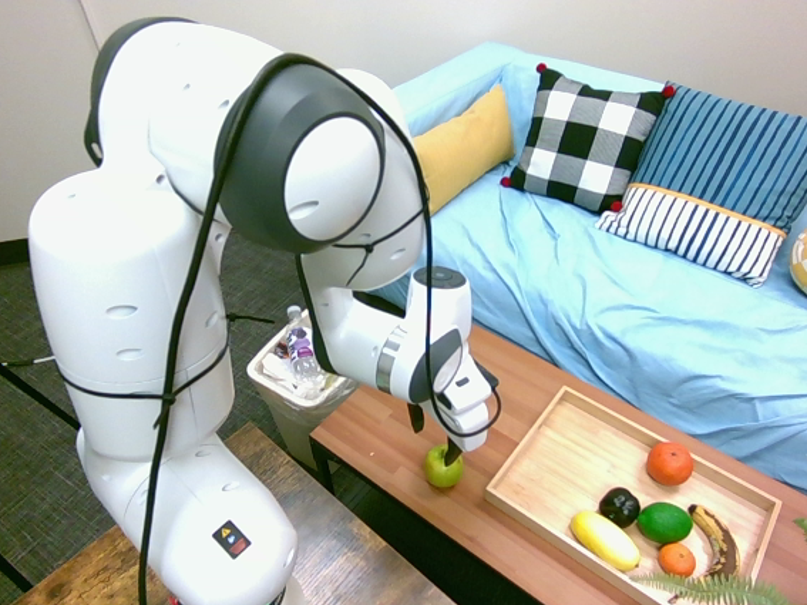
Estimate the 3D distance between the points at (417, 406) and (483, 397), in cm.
17.4
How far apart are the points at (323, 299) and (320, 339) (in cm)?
8.6
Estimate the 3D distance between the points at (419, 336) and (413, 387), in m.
0.06
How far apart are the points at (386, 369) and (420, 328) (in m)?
0.07
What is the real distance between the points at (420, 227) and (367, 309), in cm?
24.0
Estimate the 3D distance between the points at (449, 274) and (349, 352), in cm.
16.3
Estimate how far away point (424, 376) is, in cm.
66.1
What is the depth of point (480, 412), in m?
0.78
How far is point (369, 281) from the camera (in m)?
0.51
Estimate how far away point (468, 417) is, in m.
0.77
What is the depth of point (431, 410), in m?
0.86
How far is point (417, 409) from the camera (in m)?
0.93
